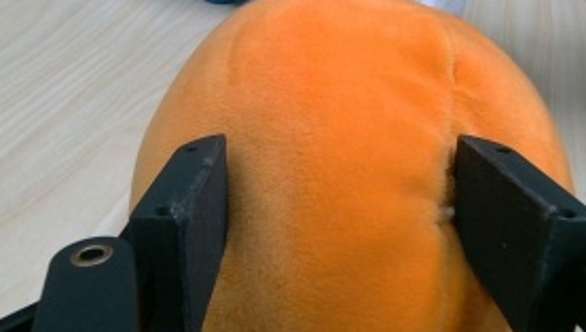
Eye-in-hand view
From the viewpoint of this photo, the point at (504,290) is 0.077 meters away.
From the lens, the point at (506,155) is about 0.084 meters away.
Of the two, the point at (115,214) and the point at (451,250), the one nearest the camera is the point at (451,250).
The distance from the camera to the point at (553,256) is 0.067 meters.
